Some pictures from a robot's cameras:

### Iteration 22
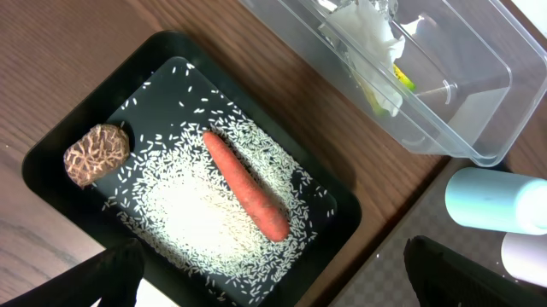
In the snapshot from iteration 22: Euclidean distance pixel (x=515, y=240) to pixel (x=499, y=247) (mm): 19
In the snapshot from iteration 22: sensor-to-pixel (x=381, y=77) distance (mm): 240

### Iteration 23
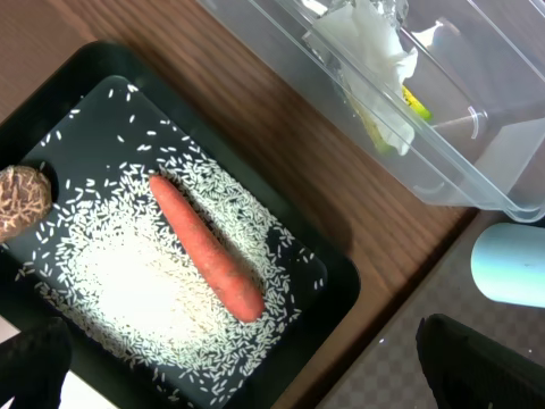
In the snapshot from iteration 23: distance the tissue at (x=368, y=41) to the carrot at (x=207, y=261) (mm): 215

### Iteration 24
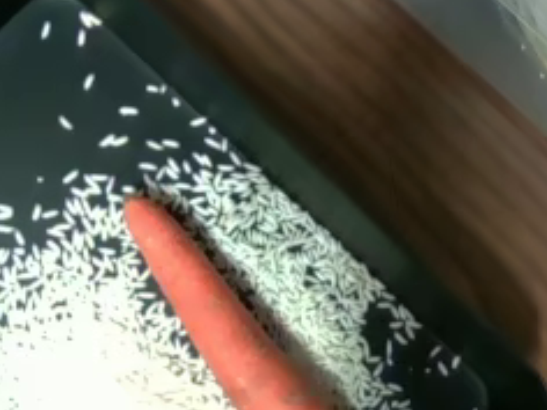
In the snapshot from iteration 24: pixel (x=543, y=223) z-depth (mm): 325
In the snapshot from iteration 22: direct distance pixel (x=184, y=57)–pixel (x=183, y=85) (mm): 28
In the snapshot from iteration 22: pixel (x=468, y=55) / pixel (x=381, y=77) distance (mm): 153
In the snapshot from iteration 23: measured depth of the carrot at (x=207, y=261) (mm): 275
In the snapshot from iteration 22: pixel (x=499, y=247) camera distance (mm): 366
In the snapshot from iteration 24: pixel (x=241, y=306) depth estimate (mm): 286
